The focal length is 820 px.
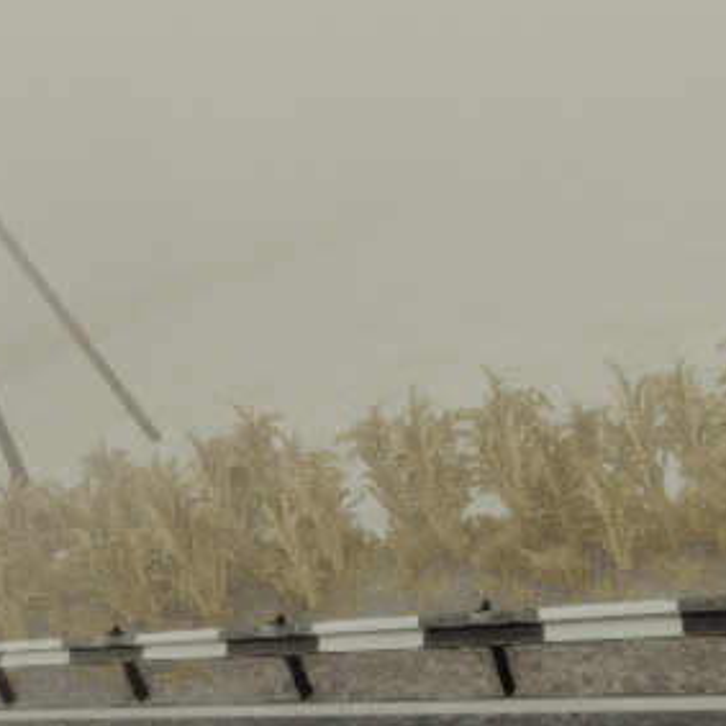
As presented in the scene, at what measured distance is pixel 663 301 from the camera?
19552mm

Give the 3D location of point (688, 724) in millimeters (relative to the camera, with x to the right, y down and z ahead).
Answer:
(2318, 2596, 5880)

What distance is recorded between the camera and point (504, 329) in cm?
2158

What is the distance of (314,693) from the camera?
7760 mm

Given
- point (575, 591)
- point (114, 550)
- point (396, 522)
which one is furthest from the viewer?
point (396, 522)

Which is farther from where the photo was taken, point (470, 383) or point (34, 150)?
point (34, 150)

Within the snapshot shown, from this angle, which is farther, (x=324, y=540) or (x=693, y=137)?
(x=693, y=137)

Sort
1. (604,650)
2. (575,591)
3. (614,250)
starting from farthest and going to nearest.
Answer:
(614,250) > (575,591) > (604,650)

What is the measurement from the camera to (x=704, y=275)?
2065 cm

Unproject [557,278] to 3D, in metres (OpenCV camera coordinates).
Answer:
(5.95, -2.55, 25.55)

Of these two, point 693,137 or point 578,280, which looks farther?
point 693,137

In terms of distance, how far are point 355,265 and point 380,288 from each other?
9219 mm

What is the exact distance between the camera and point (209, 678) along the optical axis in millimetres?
8590

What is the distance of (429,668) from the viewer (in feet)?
25.1

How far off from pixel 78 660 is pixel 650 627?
5634 millimetres

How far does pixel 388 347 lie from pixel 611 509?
51.6 ft

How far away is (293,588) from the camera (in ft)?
30.4

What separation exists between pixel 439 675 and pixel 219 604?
11.4 feet

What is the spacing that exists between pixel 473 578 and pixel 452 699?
83.2 inches

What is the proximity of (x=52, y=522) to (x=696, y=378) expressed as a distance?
11190 millimetres
